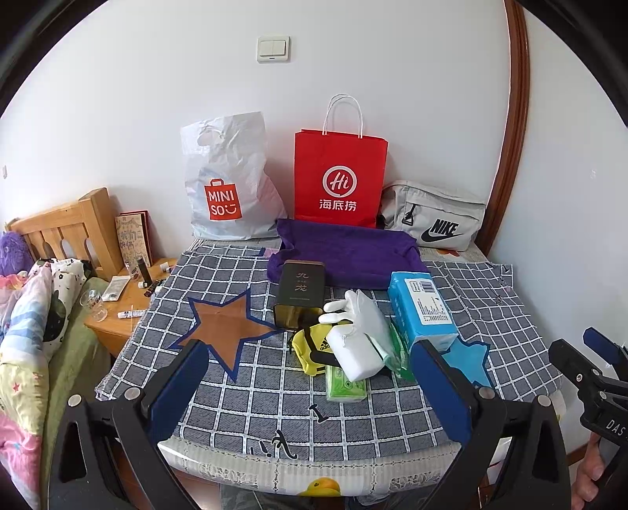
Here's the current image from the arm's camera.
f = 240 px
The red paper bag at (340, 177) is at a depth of 56 centimeters.
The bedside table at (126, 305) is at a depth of 61 centimeters.
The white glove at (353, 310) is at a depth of 36 centimeters.
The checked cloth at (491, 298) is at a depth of 49 centimeters.
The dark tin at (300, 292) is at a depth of 39 centimeters.
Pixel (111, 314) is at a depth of 58 centimeters.
